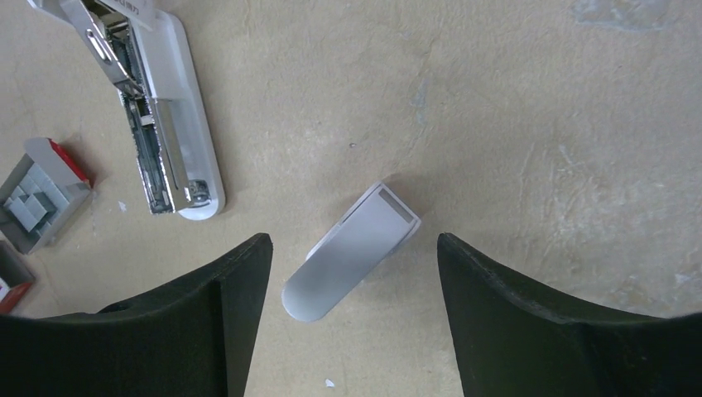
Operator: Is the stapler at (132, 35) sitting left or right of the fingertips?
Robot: left
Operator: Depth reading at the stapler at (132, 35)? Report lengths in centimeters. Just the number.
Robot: 16
